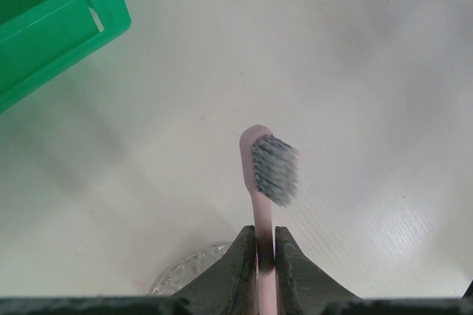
Hey, is the pink toothbrush @ x=268, y=156 within 0.12 meters of your fingertips right now? Return a boolean. -> true
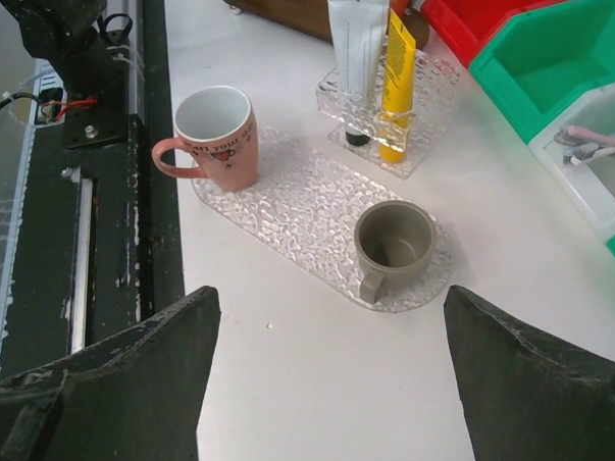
Hey, is the pink mug @ x=214, y=117 within 0.6 meters of your fingertips right now? Return a boolean. -> true
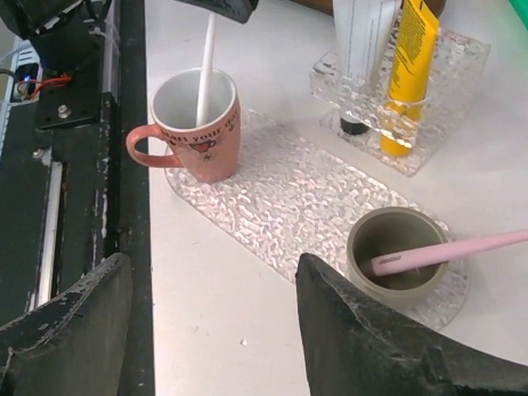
Hey, is the yellow tube @ x=419, y=22 within 0.5 meters of your fingertips right now? Return a boolean. -> true
